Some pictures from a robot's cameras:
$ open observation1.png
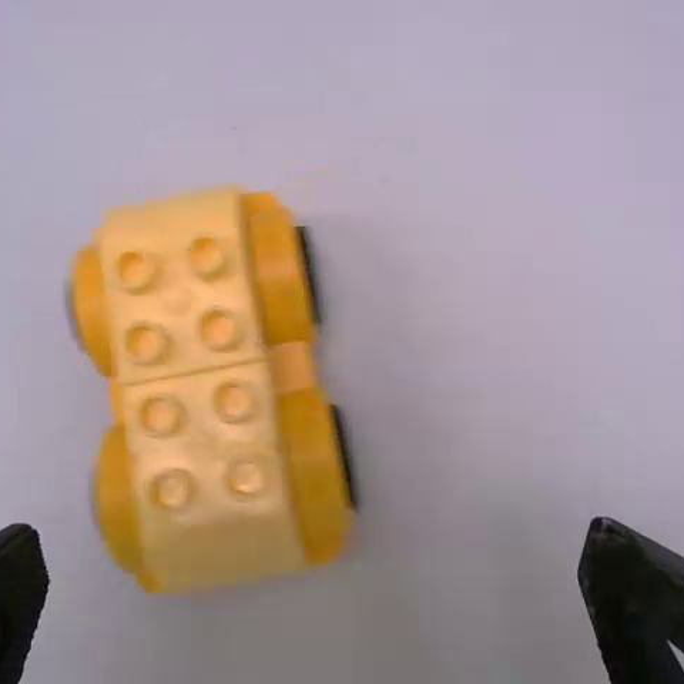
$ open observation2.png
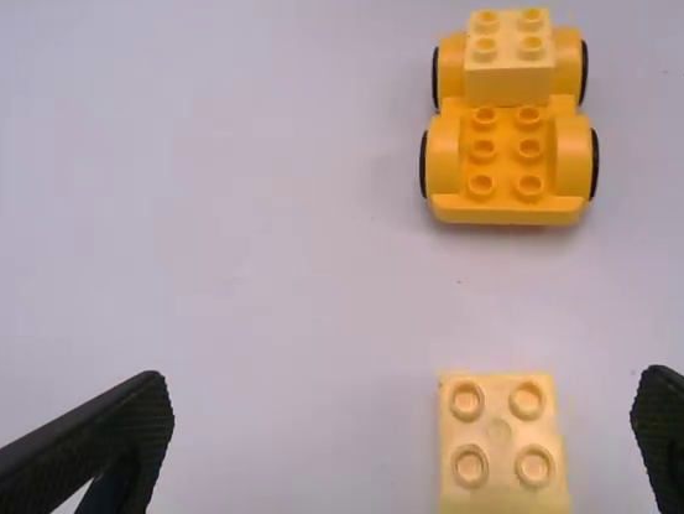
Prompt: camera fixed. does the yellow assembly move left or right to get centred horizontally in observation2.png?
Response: left

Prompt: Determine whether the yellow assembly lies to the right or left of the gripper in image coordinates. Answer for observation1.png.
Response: left

